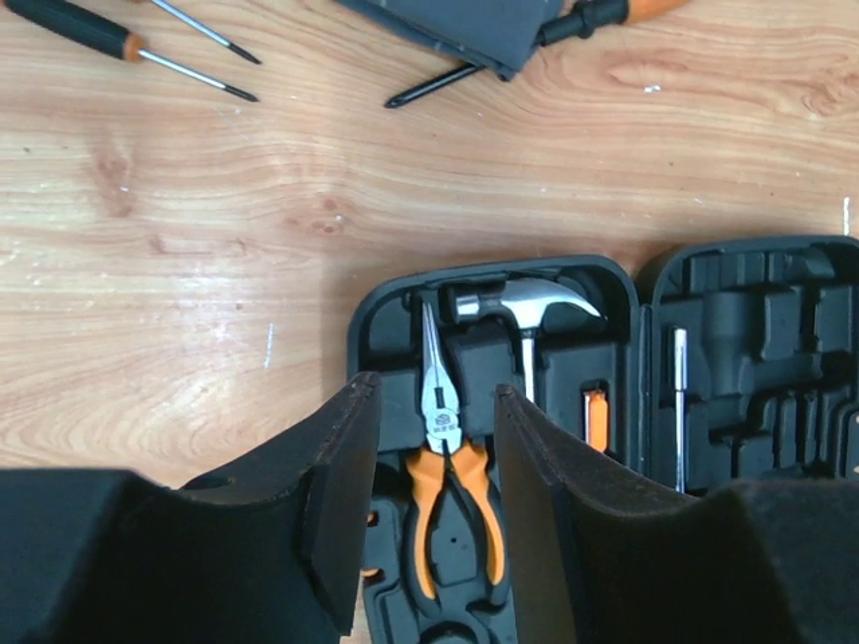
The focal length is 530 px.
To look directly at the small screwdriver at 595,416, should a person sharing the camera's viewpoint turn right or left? right
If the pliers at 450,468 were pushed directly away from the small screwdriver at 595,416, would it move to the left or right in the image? left
